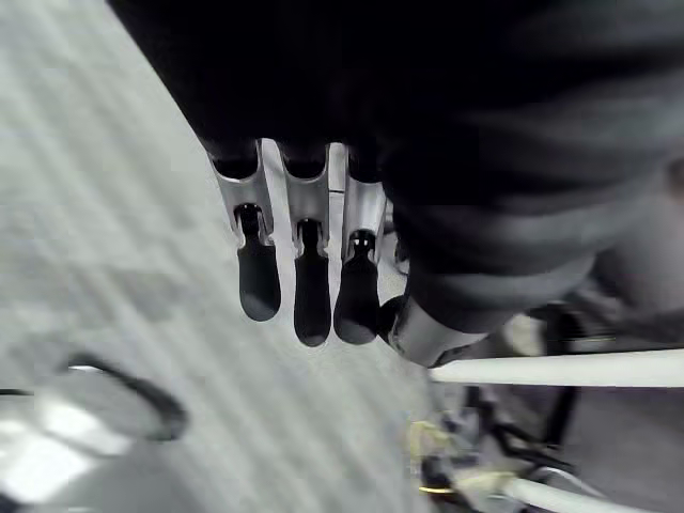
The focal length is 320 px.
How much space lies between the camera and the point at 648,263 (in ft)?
1.86

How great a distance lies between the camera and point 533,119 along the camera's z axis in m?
0.04

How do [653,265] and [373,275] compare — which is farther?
[653,265]

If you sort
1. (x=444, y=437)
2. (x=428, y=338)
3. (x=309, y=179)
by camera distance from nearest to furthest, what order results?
(x=428, y=338), (x=309, y=179), (x=444, y=437)

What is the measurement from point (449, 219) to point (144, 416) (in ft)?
1.73

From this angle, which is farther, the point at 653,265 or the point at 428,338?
the point at 653,265

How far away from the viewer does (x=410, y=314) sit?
3.63 inches

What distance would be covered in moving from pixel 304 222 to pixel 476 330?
0.08 meters

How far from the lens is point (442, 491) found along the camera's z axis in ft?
2.24

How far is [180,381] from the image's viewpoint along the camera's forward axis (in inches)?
19.42

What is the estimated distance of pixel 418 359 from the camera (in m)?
0.10

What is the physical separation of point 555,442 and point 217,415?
3.033 ft

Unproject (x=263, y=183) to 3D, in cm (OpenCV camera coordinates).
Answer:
(-3.5, -3.3, 12.0)

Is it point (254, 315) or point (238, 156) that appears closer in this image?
point (238, 156)

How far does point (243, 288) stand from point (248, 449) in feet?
1.67

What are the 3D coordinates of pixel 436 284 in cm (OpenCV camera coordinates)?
(1.9, 0.3, 7.6)

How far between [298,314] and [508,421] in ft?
2.97

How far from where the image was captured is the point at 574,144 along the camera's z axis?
0.05 meters

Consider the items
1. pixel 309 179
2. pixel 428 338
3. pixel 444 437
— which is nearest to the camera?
pixel 428 338

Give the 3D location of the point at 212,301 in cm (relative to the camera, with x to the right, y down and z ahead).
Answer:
(-25.0, 5.3, 55.4)

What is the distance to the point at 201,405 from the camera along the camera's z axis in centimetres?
50.1

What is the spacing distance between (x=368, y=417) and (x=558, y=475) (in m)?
0.51

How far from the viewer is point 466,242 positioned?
2.49 inches
